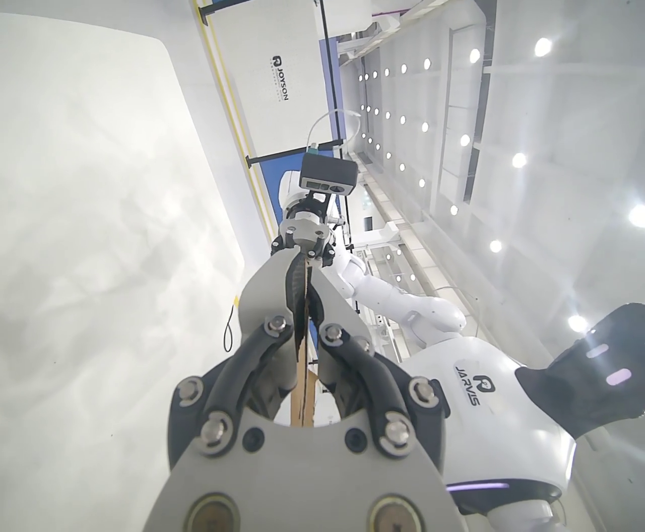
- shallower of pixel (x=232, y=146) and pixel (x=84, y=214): pixel (x=84, y=214)
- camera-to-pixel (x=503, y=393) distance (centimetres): 38.2
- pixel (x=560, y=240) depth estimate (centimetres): 339.9
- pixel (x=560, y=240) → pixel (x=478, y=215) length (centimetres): 147.2
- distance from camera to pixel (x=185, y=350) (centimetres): 43.6
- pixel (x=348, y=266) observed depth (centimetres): 64.9
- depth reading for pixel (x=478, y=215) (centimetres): 465.3
